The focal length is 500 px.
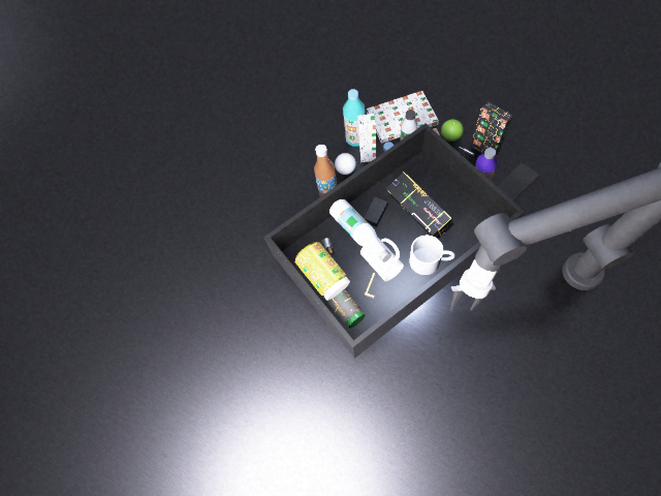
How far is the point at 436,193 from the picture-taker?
1546 millimetres

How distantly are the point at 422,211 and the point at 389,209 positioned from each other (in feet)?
0.422

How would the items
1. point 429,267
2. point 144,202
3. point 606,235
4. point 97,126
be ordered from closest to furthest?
point 606,235
point 429,267
point 144,202
point 97,126

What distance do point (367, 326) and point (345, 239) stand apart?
0.276m

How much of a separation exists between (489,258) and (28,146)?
1613mm

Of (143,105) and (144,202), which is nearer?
(144,202)

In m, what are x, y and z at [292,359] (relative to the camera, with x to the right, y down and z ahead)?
(-0.103, 0.304, 1.371)

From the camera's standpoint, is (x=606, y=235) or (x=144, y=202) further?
(x=144, y=202)

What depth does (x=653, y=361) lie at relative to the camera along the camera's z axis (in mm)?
1289

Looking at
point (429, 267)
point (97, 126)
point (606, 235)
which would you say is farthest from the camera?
point (97, 126)

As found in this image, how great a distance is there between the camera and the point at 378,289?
143.1cm

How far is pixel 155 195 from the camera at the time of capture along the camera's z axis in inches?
64.39

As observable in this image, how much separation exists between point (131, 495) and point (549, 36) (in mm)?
1946

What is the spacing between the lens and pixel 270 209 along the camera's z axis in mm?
1577

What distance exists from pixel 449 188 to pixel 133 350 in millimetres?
1050

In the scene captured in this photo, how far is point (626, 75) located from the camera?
1.676 metres

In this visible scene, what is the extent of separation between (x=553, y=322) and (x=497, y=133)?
0.565 meters

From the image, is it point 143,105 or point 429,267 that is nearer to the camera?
point 429,267

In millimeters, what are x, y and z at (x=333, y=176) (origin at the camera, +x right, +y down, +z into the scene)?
(8, -210, 1467)

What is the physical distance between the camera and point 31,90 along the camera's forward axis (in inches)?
74.14

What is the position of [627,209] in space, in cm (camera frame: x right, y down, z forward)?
(59.1, -7.7, 99.7)

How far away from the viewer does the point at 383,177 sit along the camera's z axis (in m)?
1.578

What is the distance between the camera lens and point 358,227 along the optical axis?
4.529 ft
